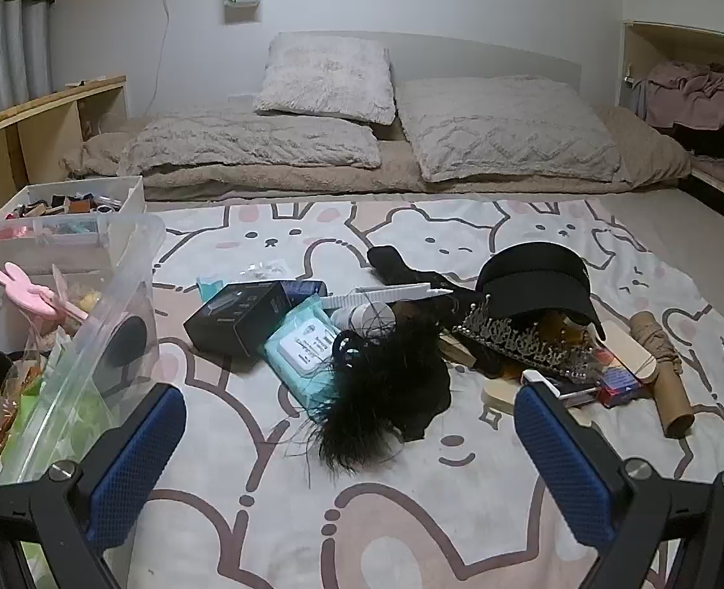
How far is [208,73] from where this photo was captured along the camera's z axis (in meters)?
1.103

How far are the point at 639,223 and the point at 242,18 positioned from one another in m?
1.334

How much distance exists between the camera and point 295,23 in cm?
104.9

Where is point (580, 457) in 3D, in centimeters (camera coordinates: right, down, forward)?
(5.0, 3.8, 7.5)

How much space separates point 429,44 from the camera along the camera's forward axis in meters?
1.130

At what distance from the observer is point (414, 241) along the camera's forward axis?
2.382 feet

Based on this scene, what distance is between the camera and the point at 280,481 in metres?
0.330

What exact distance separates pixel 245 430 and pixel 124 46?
1364 millimetres

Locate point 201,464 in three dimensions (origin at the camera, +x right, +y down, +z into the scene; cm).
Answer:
(-15.5, 16.9, 33.7)

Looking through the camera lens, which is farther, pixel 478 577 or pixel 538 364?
pixel 538 364

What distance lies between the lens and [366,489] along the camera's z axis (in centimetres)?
32.6

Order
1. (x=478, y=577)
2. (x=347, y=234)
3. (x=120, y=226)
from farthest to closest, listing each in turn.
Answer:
1. (x=347, y=234)
2. (x=120, y=226)
3. (x=478, y=577)

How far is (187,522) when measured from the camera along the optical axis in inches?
11.04

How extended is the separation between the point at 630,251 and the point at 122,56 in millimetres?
1624

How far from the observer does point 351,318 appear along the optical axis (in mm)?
447

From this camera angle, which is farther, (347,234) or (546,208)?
(546,208)

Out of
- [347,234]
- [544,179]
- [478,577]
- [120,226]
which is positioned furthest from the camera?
[544,179]

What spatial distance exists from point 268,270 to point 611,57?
1.626m

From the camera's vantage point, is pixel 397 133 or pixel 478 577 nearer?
pixel 478 577

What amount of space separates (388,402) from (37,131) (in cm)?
121.0

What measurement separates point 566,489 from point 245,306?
1.386 feet

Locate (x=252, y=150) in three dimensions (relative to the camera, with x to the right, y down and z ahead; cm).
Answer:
(-26.6, -34.9, 88.3)

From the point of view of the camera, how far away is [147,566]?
23.3 cm
